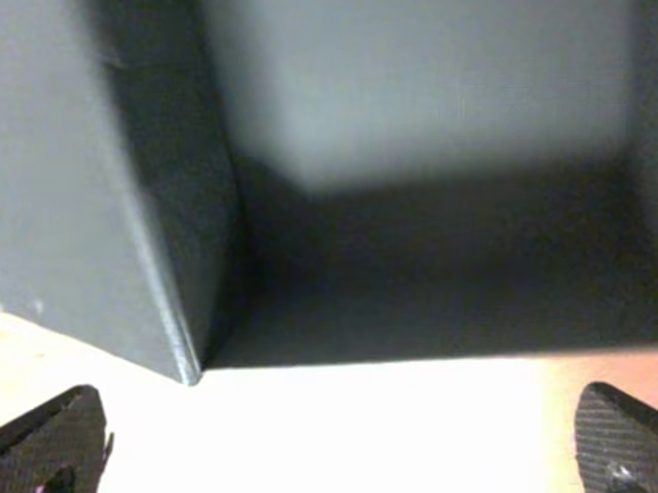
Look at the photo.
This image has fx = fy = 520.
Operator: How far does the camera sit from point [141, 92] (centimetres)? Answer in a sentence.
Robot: The camera is separated from point [141, 92] by 18.7 centimetres.
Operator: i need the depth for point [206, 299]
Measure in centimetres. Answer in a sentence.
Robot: Point [206, 299] has a depth from the camera of 21.2 centimetres.
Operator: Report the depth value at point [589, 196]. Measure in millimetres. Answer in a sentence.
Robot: The depth of point [589, 196] is 225 millimetres.
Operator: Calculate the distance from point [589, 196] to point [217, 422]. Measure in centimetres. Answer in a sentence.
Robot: The vector from point [589, 196] to point [217, 422] has a length of 24.5 centimetres.
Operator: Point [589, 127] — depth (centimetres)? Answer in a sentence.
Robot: In camera coordinates, point [589, 127] has a depth of 21.4 centimetres.
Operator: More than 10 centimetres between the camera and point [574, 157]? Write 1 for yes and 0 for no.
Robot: 1
